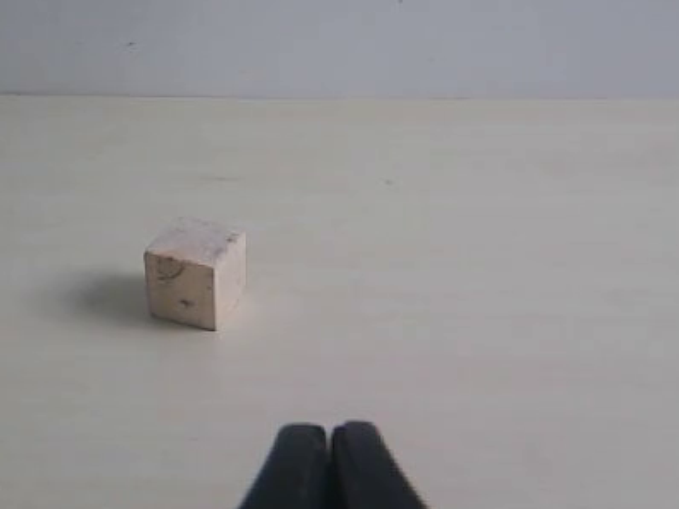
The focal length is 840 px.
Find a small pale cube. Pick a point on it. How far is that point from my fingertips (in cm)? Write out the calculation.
Where the fingertips would meet: pixel (329, 488), depth ≈ 12.0 cm
Small pale cube: pixel (193, 270), depth ≈ 41.9 cm
Forward = object depth − fingertip depth = 41.9 − 12.0 = 29.9 cm
Right of the fingertips ≈ -6.4 cm
Down from the fingertips ≈ -2.4 cm
Total distance = √(forward² + right² + down²) = √(29.9² + (-6.4)² + (-2.4)²) = 30.7 cm
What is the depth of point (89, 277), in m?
0.473
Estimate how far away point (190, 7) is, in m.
0.653
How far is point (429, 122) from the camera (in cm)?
66.0
